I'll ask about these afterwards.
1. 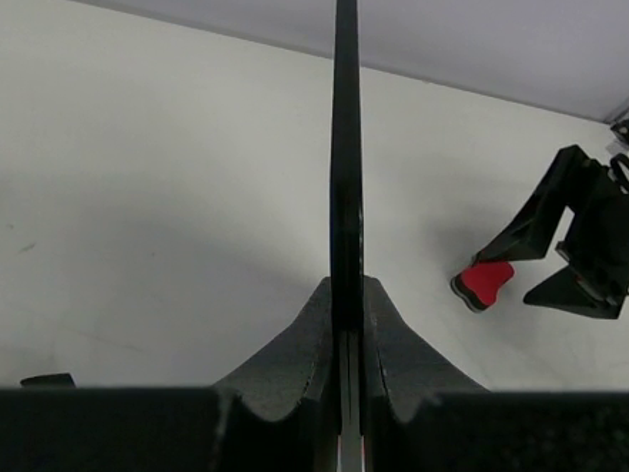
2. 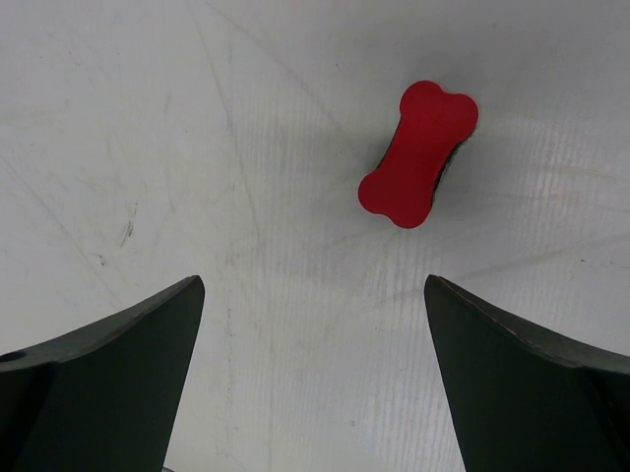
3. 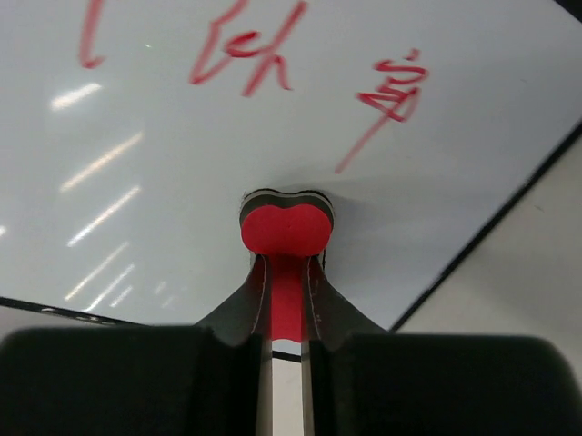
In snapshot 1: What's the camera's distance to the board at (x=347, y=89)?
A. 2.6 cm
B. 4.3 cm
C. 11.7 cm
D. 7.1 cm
C.

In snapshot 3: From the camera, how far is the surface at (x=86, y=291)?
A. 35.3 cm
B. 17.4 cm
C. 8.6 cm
B.

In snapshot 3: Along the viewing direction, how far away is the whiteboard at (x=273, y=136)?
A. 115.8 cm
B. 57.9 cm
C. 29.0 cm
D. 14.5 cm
D.

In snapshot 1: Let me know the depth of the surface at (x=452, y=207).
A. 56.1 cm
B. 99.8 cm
A.

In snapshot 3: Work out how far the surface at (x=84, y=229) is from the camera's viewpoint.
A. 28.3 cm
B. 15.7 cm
B.

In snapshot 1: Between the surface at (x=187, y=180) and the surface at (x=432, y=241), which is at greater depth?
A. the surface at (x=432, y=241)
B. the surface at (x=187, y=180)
A.

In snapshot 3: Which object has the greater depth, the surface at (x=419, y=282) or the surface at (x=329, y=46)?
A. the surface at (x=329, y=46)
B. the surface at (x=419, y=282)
B.

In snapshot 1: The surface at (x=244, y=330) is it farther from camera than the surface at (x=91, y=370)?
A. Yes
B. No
A.

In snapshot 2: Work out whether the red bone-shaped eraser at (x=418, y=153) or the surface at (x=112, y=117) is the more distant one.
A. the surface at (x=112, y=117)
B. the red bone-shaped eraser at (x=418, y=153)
A.

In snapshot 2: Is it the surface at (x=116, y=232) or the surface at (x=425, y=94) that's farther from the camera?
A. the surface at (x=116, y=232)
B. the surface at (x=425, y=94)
A.

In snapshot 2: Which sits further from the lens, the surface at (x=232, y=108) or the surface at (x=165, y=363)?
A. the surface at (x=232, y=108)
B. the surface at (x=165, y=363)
A.

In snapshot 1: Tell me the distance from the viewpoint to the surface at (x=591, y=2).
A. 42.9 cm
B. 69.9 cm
B.

